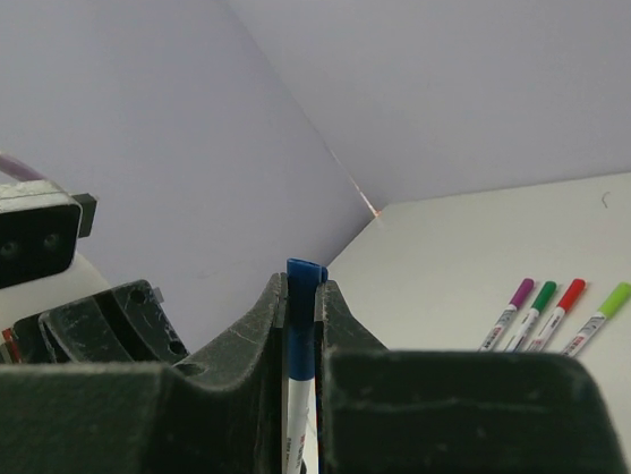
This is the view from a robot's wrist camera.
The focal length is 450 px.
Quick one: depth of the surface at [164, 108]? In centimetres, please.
80.0 cm

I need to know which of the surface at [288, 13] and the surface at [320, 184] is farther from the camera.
the surface at [320, 184]

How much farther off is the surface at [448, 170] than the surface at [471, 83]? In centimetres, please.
14.8 cm

